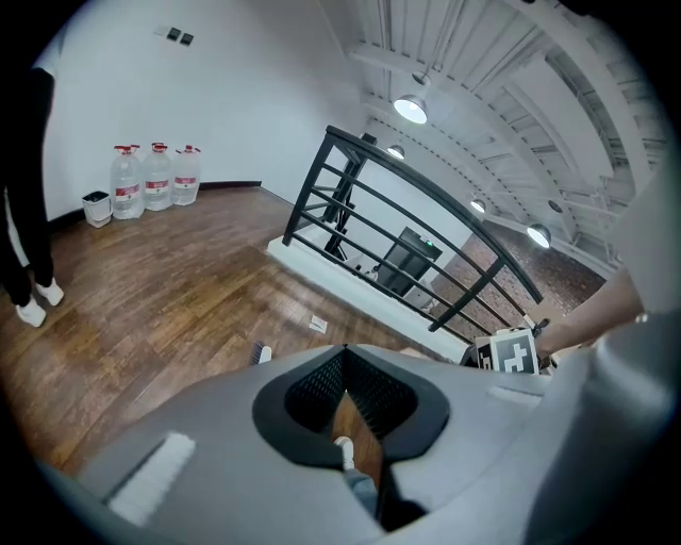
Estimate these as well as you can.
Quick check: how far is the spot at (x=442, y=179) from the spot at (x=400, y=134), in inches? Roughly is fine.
81
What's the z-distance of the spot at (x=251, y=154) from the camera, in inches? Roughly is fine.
69
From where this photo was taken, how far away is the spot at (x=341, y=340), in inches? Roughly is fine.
36
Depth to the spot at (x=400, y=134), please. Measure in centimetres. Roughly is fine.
426
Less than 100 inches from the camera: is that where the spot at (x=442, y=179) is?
No.
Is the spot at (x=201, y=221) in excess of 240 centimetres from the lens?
No.
